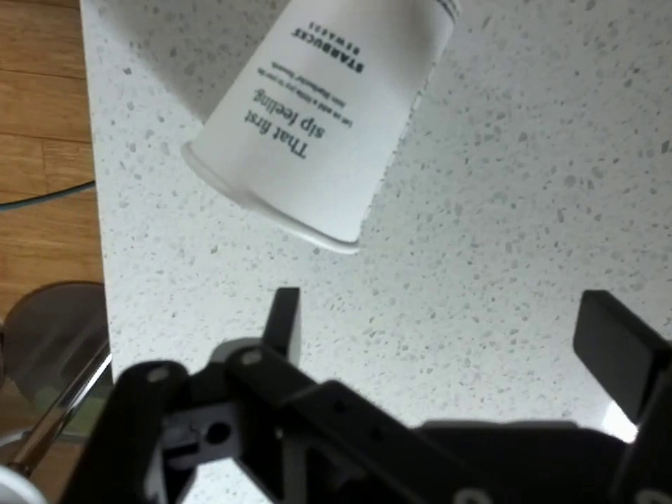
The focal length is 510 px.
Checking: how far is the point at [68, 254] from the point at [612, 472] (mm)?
1409

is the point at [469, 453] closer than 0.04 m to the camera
No

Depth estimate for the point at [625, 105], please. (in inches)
8.9

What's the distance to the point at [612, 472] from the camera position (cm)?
8.3

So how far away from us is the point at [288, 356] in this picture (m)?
0.126

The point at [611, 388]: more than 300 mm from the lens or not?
No

